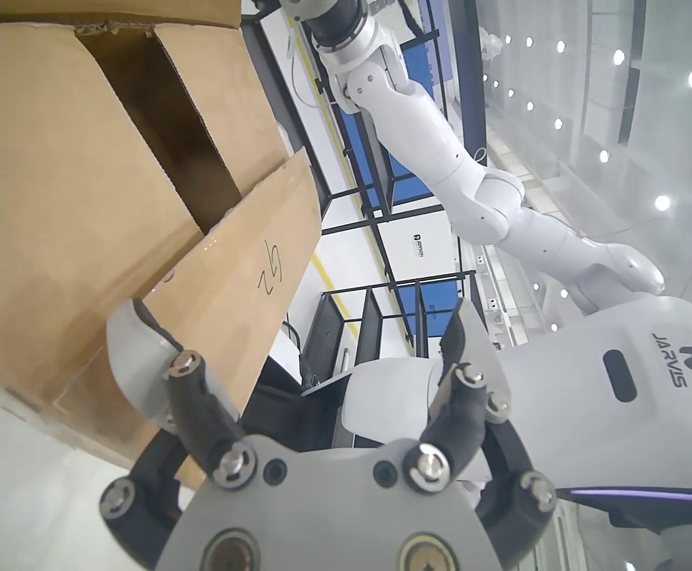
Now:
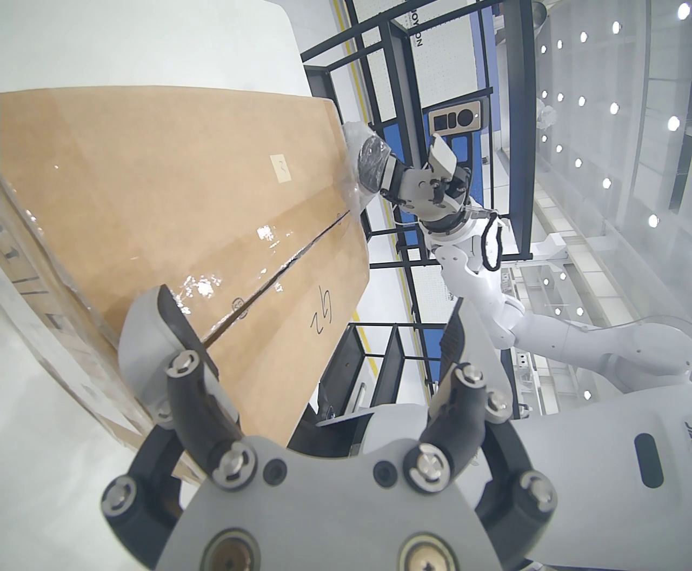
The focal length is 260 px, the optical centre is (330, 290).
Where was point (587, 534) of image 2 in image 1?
[571, 456]
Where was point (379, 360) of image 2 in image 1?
[358, 323]
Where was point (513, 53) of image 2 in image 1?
out of view
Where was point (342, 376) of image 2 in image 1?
[324, 344]
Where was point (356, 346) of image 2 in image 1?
[334, 314]
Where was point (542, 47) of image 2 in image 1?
out of view
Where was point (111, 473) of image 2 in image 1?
[56, 481]
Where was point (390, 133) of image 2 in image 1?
hidden
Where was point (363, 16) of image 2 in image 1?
out of view
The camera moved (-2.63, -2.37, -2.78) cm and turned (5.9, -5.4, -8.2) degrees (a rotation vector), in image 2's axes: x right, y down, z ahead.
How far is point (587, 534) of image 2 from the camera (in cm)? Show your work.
In image 1: (571, 456)
Lens distortion: too large to triangulate
Estimated depth ≈ 27.1 cm
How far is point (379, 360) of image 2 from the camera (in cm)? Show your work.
In image 1: (358, 323)
Lens distortion: small
Corrected for the turn = (358, 323) rotated by (-5.9, 5.4, 8.2) degrees = (377, 357)
Disparity in y = 357 - 360 = -3 px, too small to triangulate
Estimated depth ≈ 243.7 cm
